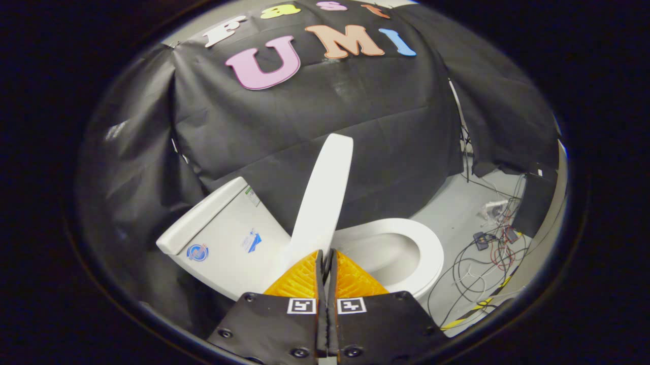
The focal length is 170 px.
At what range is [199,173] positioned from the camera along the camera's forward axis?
0.521 metres

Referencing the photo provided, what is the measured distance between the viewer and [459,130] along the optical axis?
0.760 metres

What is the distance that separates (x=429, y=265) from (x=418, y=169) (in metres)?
0.631

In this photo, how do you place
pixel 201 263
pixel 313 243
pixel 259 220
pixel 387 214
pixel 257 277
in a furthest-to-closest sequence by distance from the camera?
1. pixel 387 214
2. pixel 259 220
3. pixel 257 277
4. pixel 201 263
5. pixel 313 243

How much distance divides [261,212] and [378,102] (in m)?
0.662

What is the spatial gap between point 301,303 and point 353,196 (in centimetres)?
69.9

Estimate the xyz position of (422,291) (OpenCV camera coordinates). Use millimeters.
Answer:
(185, 234, 228)

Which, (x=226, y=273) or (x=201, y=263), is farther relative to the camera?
(x=226, y=273)

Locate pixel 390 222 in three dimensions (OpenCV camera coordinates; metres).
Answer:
(0.168, 0.105, 0.423)

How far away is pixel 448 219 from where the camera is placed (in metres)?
0.742

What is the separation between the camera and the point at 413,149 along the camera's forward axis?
0.710 m

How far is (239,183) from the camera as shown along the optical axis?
0.420 m

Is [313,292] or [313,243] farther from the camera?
[313,243]

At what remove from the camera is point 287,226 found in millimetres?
750

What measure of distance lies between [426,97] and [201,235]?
3.416 ft

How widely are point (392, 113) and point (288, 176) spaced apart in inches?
21.51

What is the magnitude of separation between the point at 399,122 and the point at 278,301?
78.7 centimetres

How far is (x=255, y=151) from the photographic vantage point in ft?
1.966

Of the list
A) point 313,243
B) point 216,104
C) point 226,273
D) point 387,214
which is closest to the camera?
point 313,243

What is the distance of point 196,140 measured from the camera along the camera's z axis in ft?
1.629

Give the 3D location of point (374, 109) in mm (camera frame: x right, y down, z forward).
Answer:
(188, -383, 603)

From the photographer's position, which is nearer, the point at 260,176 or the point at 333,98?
the point at 333,98

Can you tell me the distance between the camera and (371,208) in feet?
2.601
